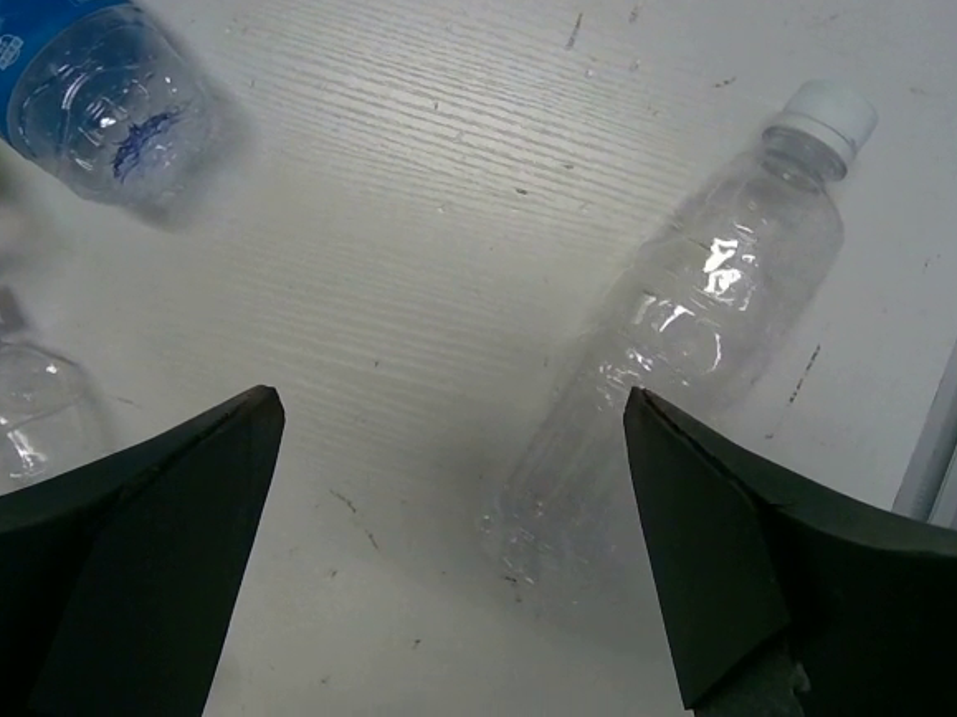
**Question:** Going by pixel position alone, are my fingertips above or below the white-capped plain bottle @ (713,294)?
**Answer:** The fingertips appear below the white-capped plain bottle @ (713,294) in the image.

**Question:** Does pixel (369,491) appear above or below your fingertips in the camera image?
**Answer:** Pixel (369,491) appears below the fingertips in the camera image.

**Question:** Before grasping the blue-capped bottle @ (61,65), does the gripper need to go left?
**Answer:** Yes.

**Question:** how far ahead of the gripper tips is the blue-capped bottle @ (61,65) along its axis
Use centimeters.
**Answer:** Roughly 14.2 centimeters.

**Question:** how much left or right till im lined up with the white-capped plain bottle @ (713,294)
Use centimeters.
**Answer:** 10.4 centimeters to the right, approximately.

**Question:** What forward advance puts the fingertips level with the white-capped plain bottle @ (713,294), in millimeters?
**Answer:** About 103 millimeters along the axis.

